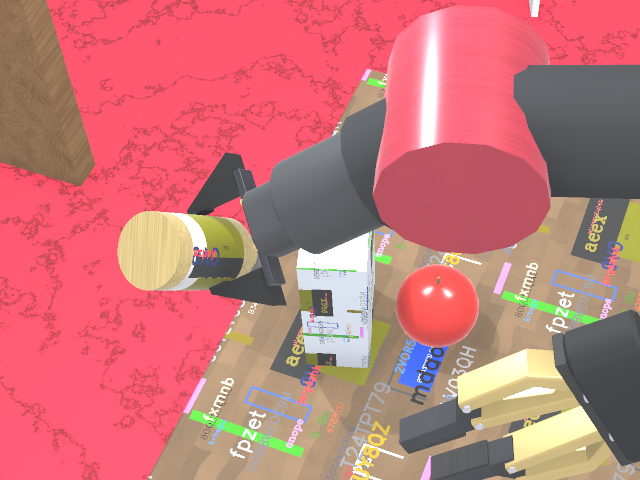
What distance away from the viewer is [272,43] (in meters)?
2.596

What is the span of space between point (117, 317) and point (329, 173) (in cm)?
145.5

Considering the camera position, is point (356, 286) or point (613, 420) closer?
point (613, 420)

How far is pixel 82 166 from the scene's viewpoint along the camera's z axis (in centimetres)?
235.0

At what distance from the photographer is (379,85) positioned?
4.504 ft

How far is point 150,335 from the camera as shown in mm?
2151

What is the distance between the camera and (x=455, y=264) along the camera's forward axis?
121.5 cm

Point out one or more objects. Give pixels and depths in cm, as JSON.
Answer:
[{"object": "box", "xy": [338, 303], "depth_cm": 106.1}]

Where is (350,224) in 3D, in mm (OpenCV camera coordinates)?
(20, -10, 795)

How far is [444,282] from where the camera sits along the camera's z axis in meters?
1.113

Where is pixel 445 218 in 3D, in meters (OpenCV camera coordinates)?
(0.079, -0.014, 0.755)

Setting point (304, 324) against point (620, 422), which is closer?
point (620, 422)

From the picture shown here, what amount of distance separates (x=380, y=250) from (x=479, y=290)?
0.111m

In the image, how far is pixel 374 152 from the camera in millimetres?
761

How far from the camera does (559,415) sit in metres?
0.653

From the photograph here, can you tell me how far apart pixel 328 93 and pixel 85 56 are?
1.791ft

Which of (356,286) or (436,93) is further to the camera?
(356,286)

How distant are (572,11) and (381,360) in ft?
5.458
